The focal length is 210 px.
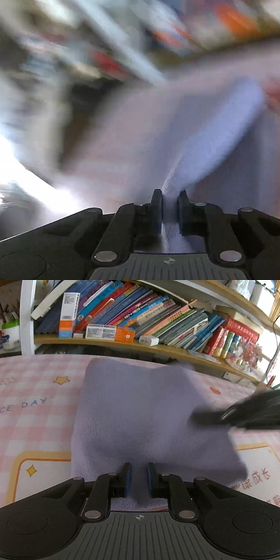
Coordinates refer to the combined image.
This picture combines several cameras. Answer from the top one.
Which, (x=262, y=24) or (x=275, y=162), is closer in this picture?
(x=275, y=162)

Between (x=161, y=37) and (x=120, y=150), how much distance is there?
0.297 meters

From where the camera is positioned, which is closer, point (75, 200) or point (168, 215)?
point (168, 215)

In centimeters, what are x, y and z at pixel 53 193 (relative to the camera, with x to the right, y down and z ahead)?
(-24.8, 14.7, 55.1)

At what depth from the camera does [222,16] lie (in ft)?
1.179

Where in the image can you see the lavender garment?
(214,136)

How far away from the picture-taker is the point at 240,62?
338 millimetres

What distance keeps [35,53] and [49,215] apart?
0.824 metres

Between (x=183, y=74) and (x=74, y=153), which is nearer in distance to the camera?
(x=183, y=74)

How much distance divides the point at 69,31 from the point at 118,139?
69.0 cm

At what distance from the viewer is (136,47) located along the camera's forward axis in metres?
0.572

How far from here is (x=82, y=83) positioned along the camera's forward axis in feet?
2.451

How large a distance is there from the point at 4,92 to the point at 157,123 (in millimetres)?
2357

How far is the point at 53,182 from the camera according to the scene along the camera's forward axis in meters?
0.595

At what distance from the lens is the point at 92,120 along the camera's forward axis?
682 millimetres

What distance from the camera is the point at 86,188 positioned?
0.432 m

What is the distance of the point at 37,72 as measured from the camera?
1113 mm

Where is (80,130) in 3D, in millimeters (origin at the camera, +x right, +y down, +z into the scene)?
(-191, -31, 657)
